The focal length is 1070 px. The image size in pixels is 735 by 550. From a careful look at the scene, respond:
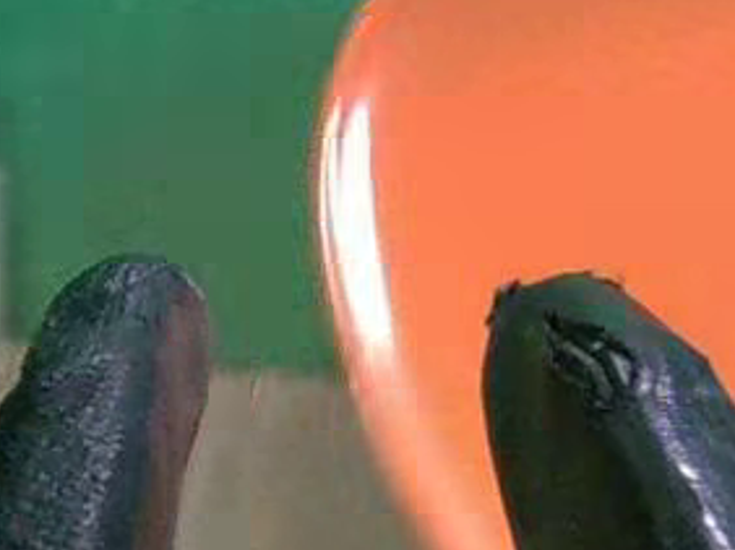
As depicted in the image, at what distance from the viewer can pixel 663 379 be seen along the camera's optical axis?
0.075 meters

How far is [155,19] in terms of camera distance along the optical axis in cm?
41.7

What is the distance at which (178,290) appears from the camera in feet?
0.295

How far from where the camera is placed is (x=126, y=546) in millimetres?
65

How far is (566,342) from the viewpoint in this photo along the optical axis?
0.081 m

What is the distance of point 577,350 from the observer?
8.0cm

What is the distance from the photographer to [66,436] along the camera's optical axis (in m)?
0.068

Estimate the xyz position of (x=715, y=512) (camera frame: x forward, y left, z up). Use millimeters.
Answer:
(67, -21, -14)

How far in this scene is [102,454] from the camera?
6.8cm

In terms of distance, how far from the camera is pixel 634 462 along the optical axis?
71mm
